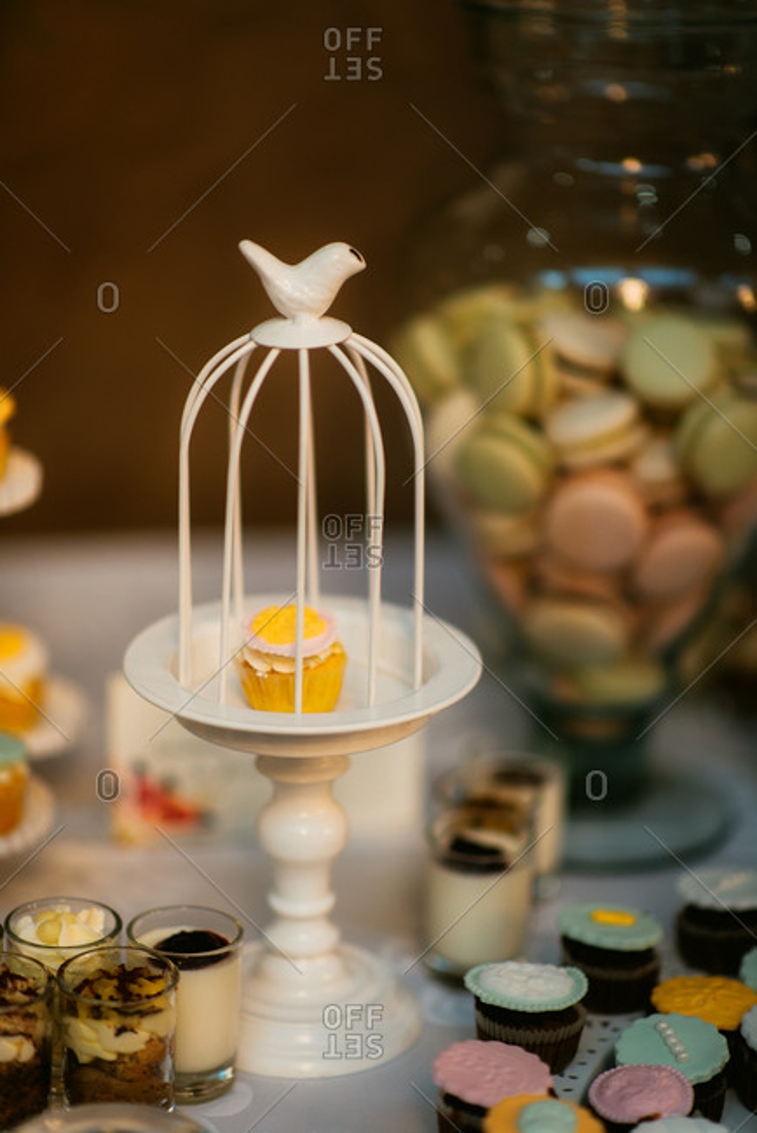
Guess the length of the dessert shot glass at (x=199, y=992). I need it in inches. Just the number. 3.0
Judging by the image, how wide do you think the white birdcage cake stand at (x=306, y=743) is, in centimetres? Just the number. 13.6
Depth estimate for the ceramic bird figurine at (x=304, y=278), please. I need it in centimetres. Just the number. 94.4
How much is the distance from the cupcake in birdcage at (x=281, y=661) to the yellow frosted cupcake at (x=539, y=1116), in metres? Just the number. 0.208
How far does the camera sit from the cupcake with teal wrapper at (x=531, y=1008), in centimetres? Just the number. 95.9
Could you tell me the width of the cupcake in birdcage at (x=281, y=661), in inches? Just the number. 1.8
